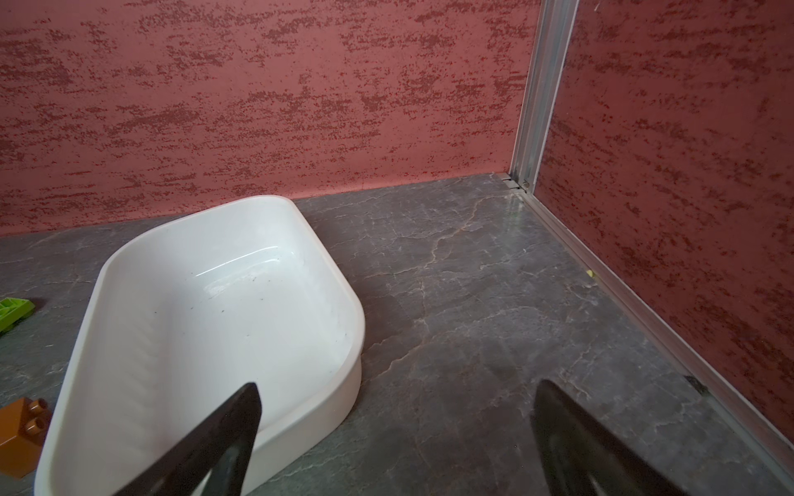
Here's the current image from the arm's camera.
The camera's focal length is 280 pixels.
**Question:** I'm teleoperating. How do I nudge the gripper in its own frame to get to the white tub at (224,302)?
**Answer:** left: 162 mm, down: 87 mm, forward: 160 mm

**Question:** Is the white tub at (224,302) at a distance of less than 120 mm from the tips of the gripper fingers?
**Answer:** no

